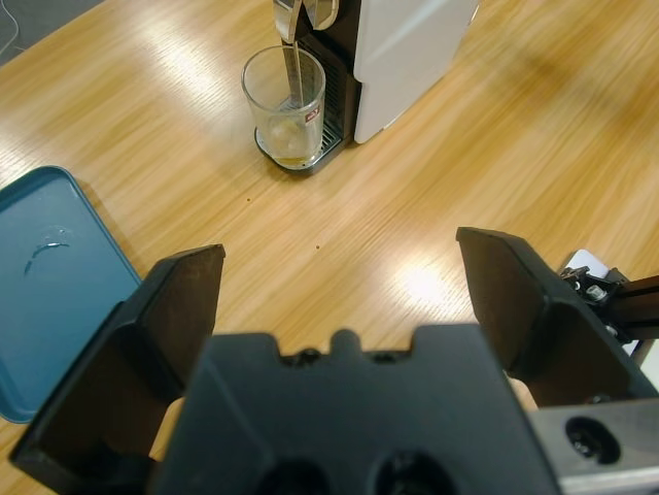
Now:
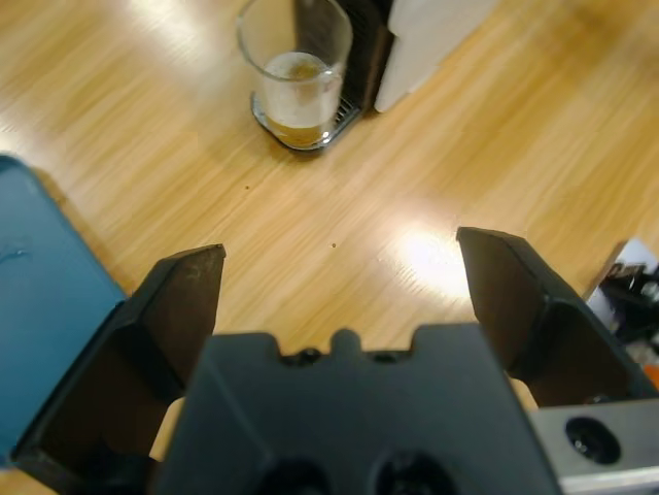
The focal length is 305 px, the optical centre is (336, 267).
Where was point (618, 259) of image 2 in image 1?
[569, 264]
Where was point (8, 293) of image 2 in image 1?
[43, 280]
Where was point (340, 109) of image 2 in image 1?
[324, 139]
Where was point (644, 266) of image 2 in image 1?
[586, 271]
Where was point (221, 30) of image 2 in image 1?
[235, 80]
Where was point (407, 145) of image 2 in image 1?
[382, 169]
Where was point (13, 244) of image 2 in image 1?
[52, 241]
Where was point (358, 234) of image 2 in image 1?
[339, 239]
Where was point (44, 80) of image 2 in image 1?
[90, 114]
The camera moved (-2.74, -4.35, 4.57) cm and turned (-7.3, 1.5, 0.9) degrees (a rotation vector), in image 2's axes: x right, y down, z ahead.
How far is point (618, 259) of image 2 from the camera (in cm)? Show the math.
In image 1: (569, 264)
Lens distortion: small
With the camera's turn undone = (569, 264) rotated by (7.3, -1.5, -0.9) degrees = (558, 222)
Disparity in x = 558 - 618 = -60 px
Pixels from centre = 558 - 336 = 222 px
Depth = (focal length × move right - pixels from centre × move ahead) / disparity = (305 × (-2.74) - 222 × 4.57) / (-60) = (-835.7 - 1014.54) / (-60) = -1850.24 / (-60) = 30.8 cm
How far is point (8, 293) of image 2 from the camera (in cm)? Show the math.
In image 1: (43, 280)
Lens distortion: too large to triangulate
Depth by eye ≈ 25.8 cm
